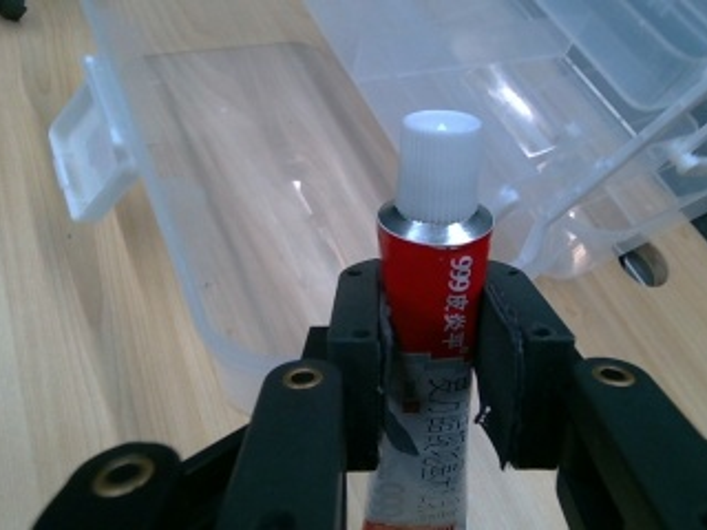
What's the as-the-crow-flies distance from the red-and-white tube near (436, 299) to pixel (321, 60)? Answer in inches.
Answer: about 15.6 inches
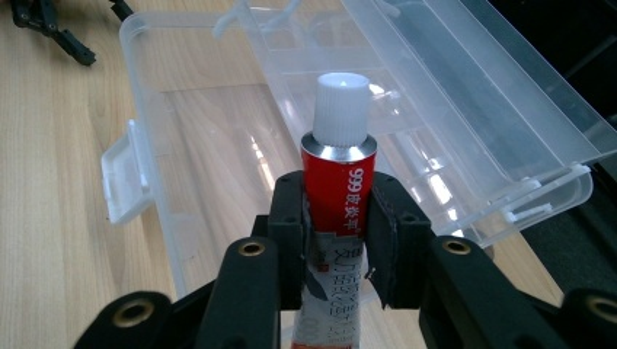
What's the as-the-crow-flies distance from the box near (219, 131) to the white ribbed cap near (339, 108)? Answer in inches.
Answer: about 12.8 inches
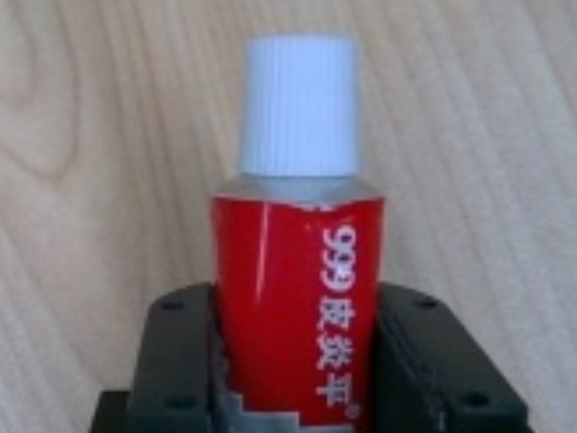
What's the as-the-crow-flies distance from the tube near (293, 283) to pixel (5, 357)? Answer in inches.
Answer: about 2.4 inches
